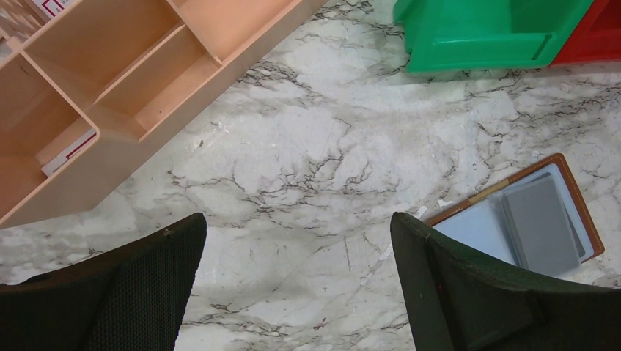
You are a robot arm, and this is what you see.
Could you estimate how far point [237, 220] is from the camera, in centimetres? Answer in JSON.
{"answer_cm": 27.2}
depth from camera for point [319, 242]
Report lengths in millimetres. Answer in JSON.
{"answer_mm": 278}
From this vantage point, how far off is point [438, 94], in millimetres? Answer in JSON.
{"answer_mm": 283}
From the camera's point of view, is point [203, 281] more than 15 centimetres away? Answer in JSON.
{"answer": true}
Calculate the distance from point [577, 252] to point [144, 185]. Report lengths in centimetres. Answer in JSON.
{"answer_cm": 39.1}
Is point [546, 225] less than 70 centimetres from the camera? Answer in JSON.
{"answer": true}
